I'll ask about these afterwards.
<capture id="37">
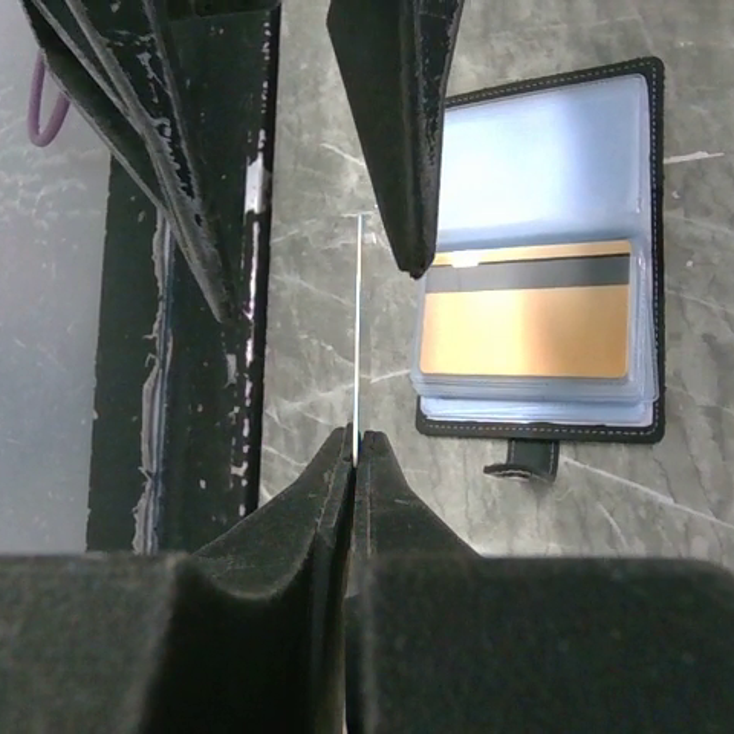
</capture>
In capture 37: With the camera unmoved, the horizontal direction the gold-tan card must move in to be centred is left.
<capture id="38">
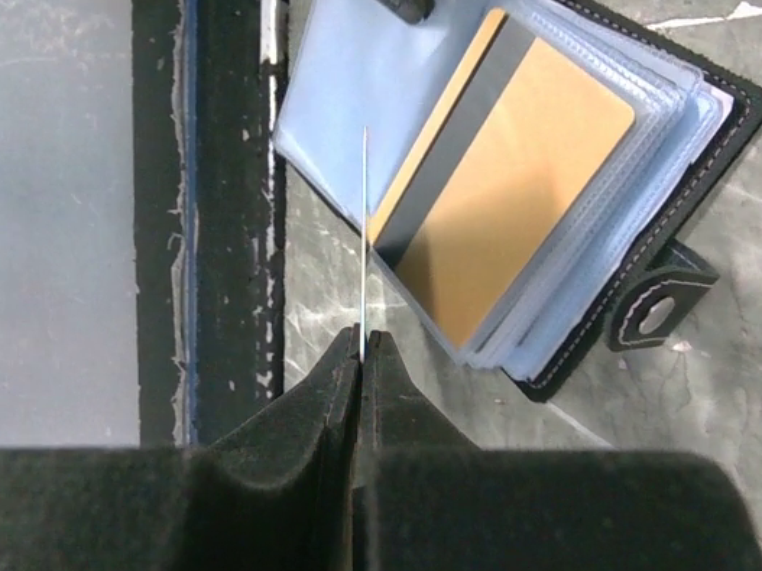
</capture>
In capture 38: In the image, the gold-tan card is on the right.
